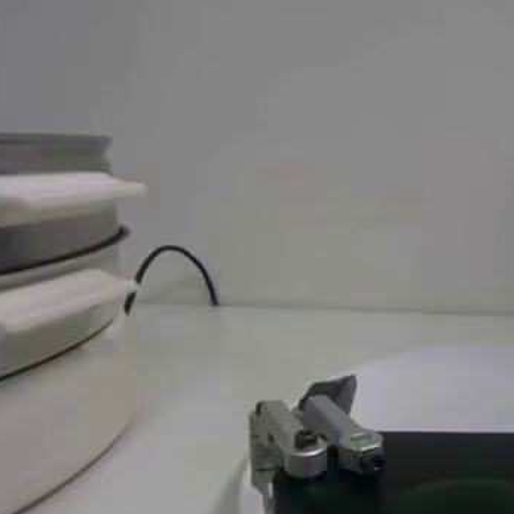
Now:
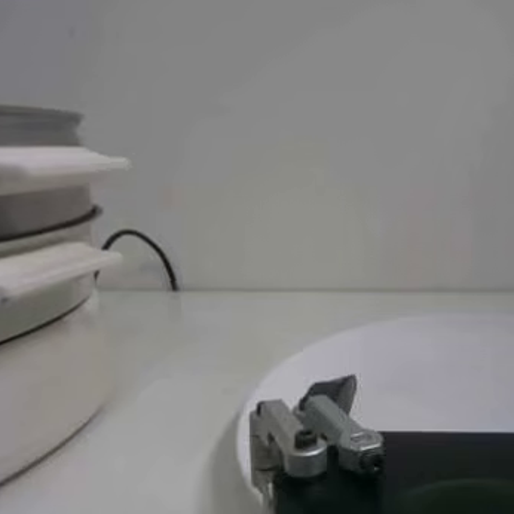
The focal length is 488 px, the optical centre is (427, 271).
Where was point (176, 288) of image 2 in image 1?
[215, 303]
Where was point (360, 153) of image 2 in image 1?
[397, 169]
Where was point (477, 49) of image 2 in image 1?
out of view
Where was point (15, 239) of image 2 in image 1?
[28, 269]
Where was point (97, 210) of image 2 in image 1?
[124, 232]
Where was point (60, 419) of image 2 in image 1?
[73, 450]
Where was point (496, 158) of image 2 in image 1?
out of view
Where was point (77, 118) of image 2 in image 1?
[104, 141]
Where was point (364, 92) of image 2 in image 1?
[403, 107]
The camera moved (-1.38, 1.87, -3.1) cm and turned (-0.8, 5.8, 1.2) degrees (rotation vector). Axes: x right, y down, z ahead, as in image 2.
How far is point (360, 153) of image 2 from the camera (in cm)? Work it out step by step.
Same point in image 1: (397, 169)
Lens distortion: small
Without the rotation = (397, 169) rotated by (0.8, -5.8, -1.2) degrees = (345, 162)
Disparity in x = 345 − 360 = -15 px
Pixels from centre = 345 − 427 = -82 px
Depth = (focal length × move right − pixels from centre × move ahead) / disparity = (488 × (-1.38) − (-82) × (-3.1)) / (-15) = (-673.44 − 254.2) / (-15) = -927.64 / (-15) = 61.8 cm
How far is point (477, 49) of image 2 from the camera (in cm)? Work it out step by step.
Same point in image 1: out of view, so can't triangulate
Depth ≈ 58.2 cm
